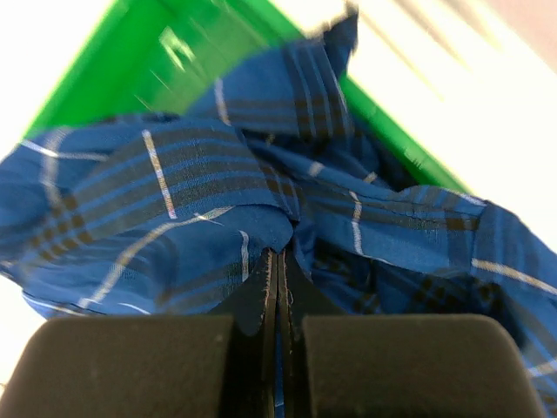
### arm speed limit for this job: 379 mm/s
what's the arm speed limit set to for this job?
the arm speed limit is 379 mm/s.

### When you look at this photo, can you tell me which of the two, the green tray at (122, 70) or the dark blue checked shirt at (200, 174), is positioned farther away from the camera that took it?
the green tray

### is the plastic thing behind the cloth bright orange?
no, it's bright green

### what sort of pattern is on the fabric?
it has a plaid pattern with dark bands and thin white lines on blue.

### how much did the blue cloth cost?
i can't tell its price from a photo.

